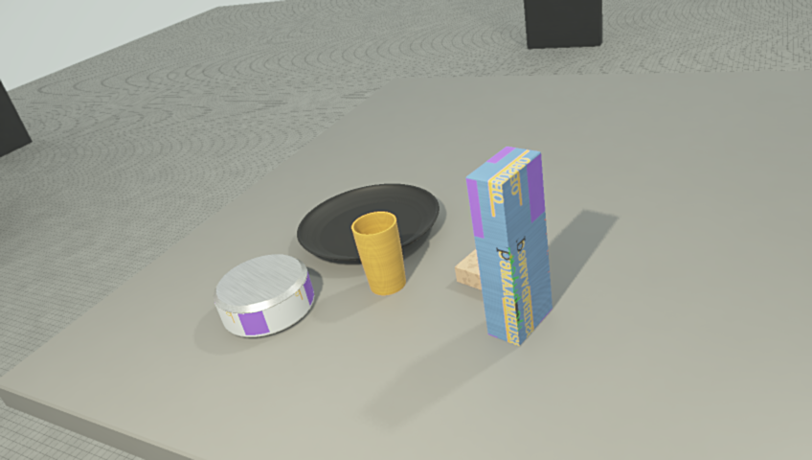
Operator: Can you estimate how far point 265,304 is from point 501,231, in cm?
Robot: 21.6 centimeters
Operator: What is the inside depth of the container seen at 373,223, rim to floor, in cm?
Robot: 6.3 centimeters
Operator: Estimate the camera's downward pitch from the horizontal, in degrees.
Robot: 30°
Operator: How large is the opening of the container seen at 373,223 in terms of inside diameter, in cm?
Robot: 3.6 centimeters
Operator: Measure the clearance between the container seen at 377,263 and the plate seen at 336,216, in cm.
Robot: 1.0 centimeters
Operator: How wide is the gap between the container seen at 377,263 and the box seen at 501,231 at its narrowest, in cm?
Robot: 10.1 centimeters
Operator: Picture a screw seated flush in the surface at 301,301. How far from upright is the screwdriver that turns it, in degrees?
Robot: 90°
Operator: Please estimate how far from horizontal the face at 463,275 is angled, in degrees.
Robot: 89°
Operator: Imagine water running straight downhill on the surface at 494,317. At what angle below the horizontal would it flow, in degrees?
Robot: 90°
